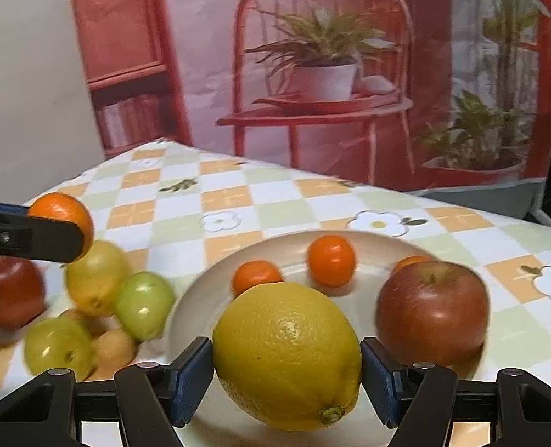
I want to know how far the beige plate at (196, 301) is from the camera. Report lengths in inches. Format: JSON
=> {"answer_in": 10.8}
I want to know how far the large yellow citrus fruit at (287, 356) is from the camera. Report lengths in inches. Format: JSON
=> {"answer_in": 4.6}
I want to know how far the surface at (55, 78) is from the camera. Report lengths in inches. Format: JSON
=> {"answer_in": 41.5}
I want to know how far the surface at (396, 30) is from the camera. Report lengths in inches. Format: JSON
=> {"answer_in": 33.0}
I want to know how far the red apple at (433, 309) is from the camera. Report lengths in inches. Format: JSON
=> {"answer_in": 7.5}
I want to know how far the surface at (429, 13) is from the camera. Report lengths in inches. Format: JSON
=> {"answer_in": 32.2}
